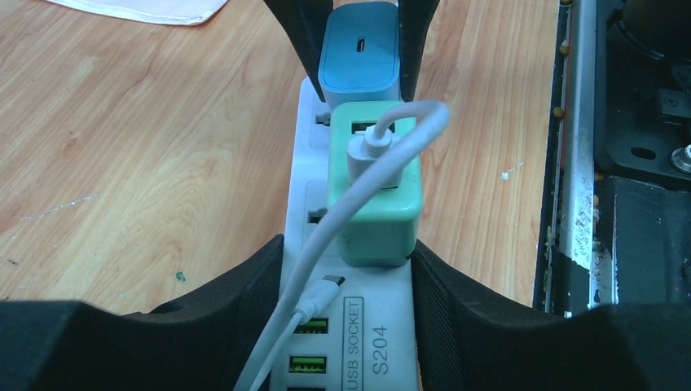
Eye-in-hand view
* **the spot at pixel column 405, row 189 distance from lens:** 91 millimeters
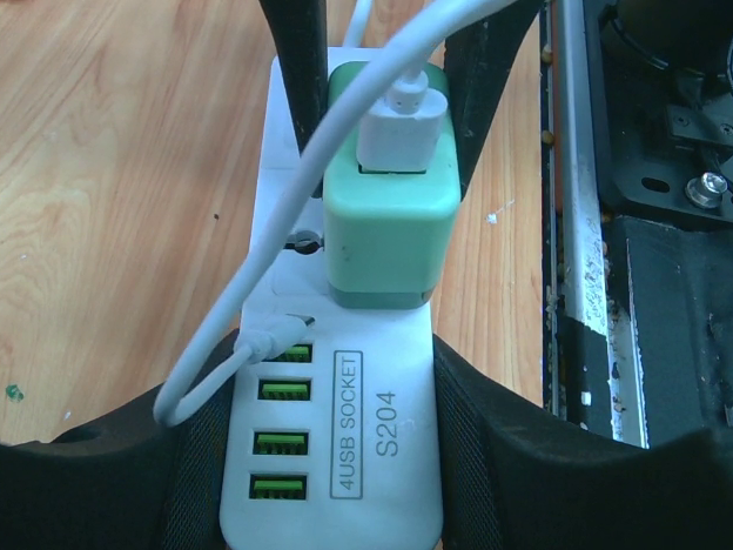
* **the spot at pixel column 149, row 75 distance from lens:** 202 millimeters
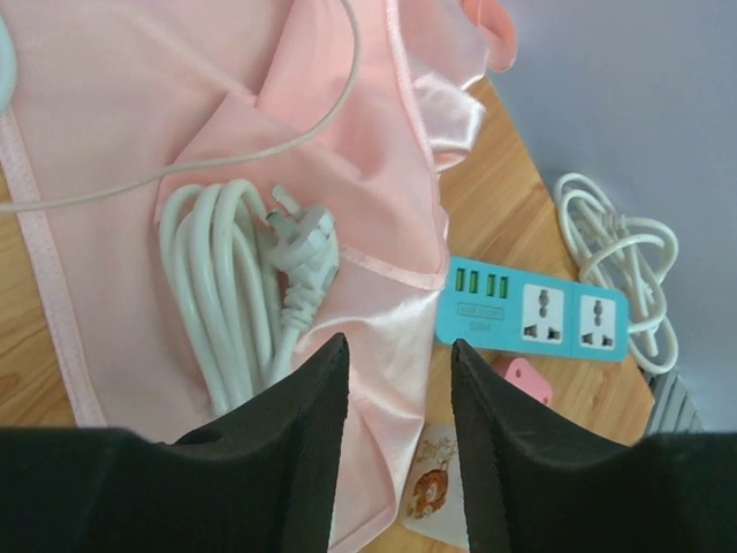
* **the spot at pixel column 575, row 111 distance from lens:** 406 millimeters
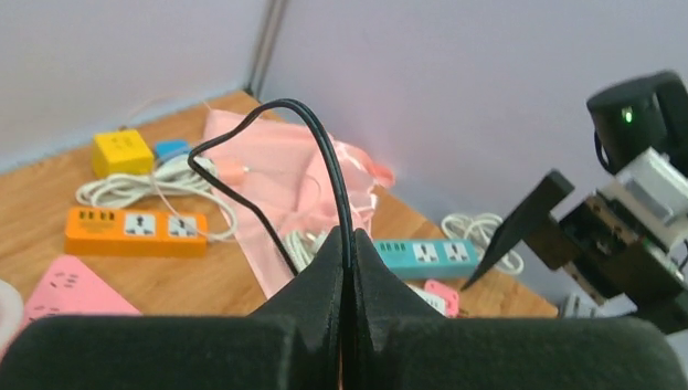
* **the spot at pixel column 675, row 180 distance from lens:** 278 millimeters
